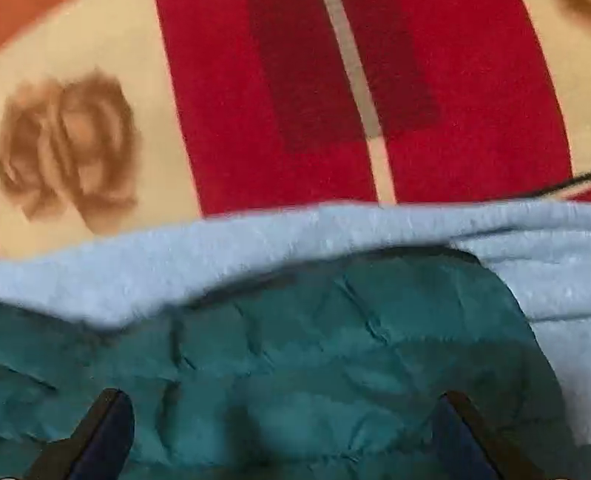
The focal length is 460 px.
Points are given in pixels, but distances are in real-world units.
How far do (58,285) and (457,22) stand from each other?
37.9cm

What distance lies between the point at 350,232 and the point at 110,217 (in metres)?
0.213

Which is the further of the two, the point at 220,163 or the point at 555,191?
the point at 220,163

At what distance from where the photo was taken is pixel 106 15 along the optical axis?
1.157ft

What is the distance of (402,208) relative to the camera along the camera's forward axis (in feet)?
0.994

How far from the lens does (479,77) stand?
11.16 inches

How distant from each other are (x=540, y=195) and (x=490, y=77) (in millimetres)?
88

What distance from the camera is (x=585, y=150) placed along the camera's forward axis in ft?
0.874

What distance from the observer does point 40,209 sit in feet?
1.322

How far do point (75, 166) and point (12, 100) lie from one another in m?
0.128

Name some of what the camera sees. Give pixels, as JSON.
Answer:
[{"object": "green jacket", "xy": [242, 418]}]

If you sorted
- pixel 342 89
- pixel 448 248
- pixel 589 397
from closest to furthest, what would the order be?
1. pixel 589 397
2. pixel 448 248
3. pixel 342 89

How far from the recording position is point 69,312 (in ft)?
1.111

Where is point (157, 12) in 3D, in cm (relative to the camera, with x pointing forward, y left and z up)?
(34.0, 11.3, 19.4)

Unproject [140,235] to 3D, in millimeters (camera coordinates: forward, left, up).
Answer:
(357, 126, 5)

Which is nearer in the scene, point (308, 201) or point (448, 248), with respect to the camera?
point (448, 248)

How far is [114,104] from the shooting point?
0.360 m

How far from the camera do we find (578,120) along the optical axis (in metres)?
0.264
